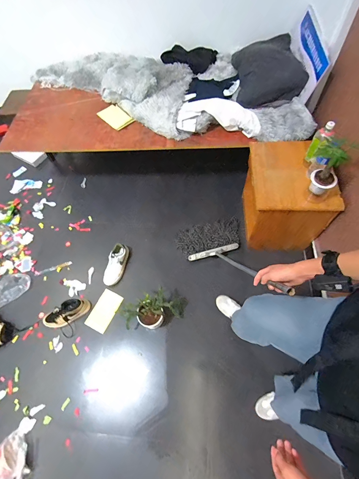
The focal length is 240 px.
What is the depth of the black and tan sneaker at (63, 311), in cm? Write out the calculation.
Edge pixels: (45, 326), (87, 300)
Physical size across the view ≈ 28.6 cm
Size in pixels = √((87 - 45)² + (326 - 300)²) = 49 px
Distance from the camera = focal length · physical size / size in pixels = 240 · 28.6 / 49 = 140.1 cm
